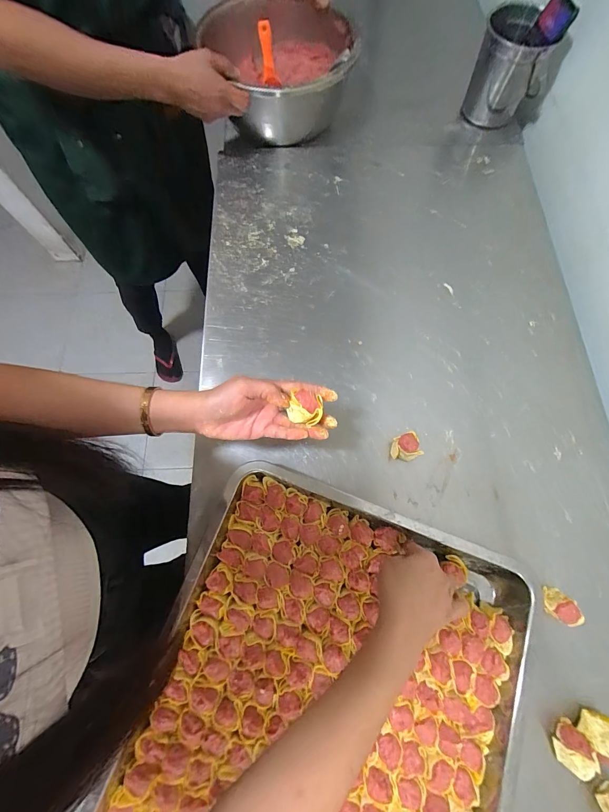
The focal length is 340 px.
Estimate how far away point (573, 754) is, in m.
0.36
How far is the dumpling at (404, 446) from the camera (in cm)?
47.1
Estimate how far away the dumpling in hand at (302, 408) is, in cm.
37.0
